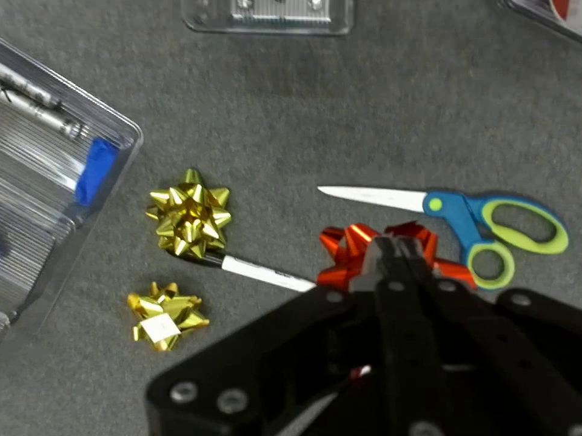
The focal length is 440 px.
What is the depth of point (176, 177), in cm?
36.7
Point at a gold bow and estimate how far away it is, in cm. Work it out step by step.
Pixel: (190, 214)
Edges: (180, 256), (197, 171)
Apparent size = √((197 − 180)² + (256 − 171)²) = 87 px
Physical size ≈ 7.0 cm
Distance = focal length × physical size ÷ apparent size = 440 × 7.0 ÷ 87 = 35.4 cm
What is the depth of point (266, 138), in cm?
35.5
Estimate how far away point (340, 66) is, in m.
0.33
